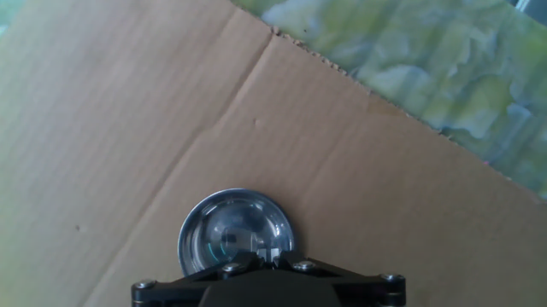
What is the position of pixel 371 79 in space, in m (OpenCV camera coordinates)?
(0.068, -0.050, 0.274)

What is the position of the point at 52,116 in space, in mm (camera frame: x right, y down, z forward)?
(-148, -22, 256)

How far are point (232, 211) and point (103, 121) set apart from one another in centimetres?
10.5

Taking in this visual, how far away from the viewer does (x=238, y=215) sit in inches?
9.84

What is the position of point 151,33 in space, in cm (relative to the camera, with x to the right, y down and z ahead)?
(-8.2, -7.7, 25.7)

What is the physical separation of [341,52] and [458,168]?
116 millimetres

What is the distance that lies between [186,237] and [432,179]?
0.173 m

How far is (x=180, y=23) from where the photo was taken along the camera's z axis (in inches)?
10.14

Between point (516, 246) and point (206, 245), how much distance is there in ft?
0.721

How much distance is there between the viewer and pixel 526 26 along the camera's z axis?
27.9 centimetres

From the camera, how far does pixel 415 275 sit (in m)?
0.275

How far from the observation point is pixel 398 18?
273 mm

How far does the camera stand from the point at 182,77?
0.851 ft

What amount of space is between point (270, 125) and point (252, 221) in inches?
2.59

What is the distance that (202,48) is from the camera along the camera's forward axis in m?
0.259

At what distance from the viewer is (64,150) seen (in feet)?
0.847

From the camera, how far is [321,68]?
266 millimetres

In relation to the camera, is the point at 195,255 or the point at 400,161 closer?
the point at 195,255

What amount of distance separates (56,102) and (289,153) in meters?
0.158
